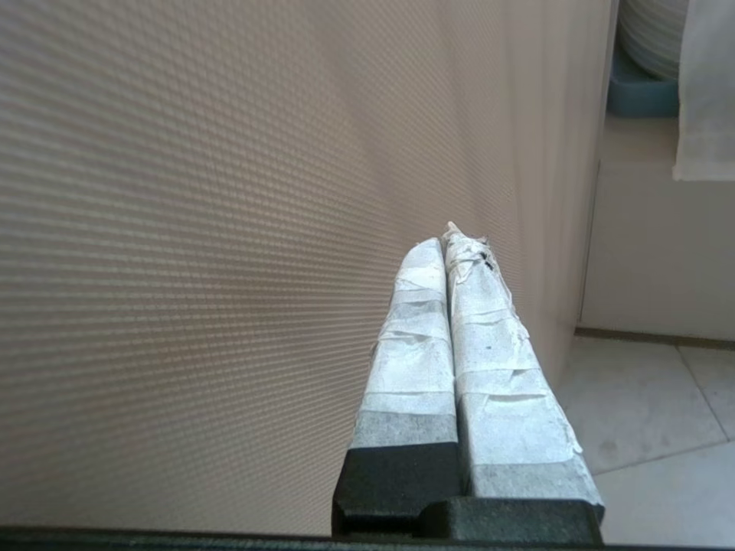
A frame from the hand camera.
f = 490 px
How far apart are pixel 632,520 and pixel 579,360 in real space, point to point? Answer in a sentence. The straight-line distance between pixel 632,520 and pixel 579,360 is 249 millimetres.
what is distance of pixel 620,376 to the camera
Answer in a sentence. From where the picture was taken, pixel 620,376 is about 774 millimetres away.
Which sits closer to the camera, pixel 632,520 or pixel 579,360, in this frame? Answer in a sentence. The nearer to the camera, of pixel 632,520 and pixel 579,360, is pixel 632,520.
